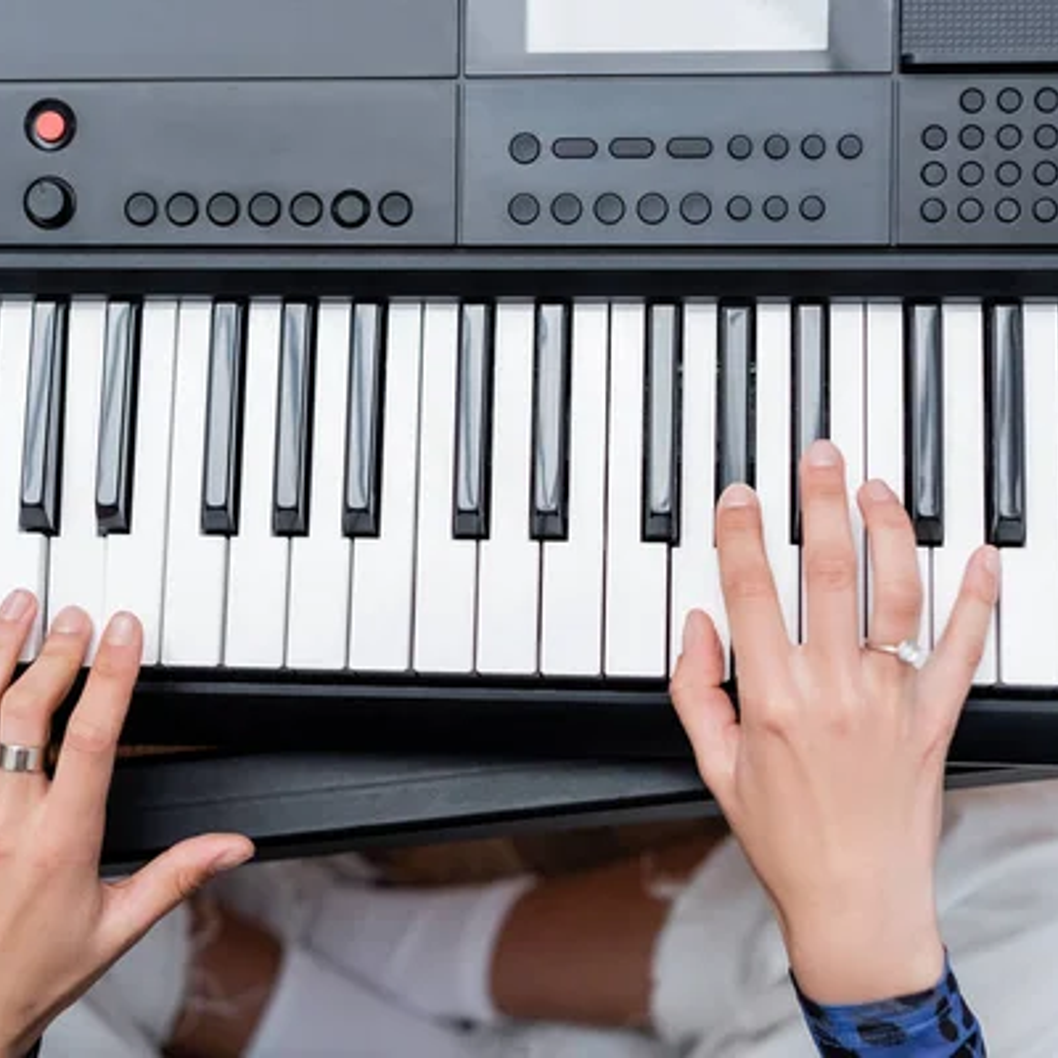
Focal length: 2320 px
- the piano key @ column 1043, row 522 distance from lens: 835 millimeters.
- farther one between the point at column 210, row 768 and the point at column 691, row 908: The point at column 691, row 908.
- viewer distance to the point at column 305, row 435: 851 millimeters.
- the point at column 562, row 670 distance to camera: 838 millimeters.
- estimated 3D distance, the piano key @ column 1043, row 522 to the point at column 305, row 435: 268 millimeters.
